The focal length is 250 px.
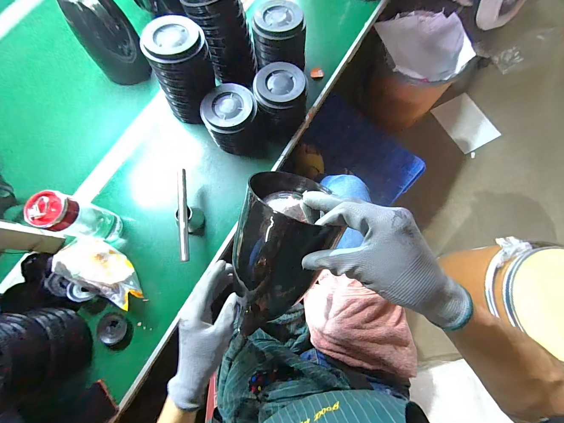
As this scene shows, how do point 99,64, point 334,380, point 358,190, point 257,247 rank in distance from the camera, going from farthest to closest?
point 99,64, point 358,190, point 334,380, point 257,247

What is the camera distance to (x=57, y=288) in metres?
0.51

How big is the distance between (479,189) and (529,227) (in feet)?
0.87

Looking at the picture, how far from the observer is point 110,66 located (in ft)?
2.10

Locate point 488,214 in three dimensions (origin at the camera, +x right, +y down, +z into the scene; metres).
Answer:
(1.051, 0.014, 1.284)

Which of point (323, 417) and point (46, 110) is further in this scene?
point (46, 110)

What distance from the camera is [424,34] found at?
48.04 inches

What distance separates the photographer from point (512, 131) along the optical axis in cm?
154.9

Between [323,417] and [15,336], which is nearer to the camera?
[323,417]

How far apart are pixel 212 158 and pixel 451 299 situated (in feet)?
1.86

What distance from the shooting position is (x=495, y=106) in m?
1.56

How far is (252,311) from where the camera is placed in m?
0.35

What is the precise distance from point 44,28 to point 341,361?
1219 millimetres

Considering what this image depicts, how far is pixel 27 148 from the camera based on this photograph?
0.65 meters

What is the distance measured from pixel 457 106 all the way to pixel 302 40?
1.20 m

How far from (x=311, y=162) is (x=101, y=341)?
0.81 metres

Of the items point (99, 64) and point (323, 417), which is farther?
point (99, 64)

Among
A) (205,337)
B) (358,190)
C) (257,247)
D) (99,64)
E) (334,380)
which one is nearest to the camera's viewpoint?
(257,247)

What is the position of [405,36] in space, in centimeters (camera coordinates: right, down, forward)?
(62.0, -87.6, 126.7)

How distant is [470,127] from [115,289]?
175.0 centimetres

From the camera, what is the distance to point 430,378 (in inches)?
44.56

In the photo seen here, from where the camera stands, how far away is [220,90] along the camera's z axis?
1.833ft

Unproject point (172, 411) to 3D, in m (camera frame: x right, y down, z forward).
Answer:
(-0.141, 0.259, 0.327)
